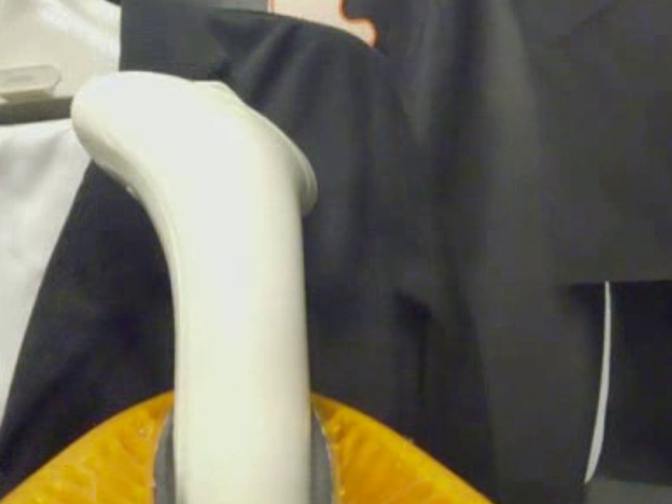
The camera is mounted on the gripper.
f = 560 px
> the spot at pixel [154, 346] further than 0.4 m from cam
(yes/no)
no
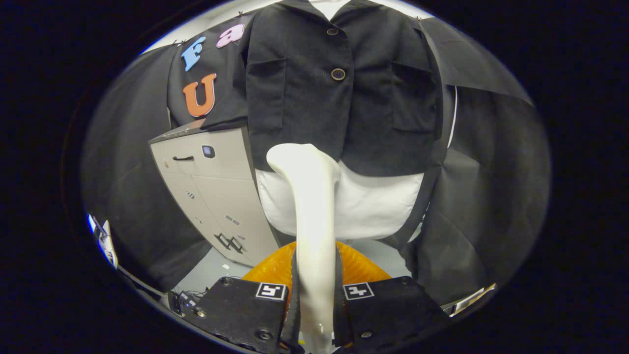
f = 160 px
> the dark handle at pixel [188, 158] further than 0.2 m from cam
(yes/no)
yes
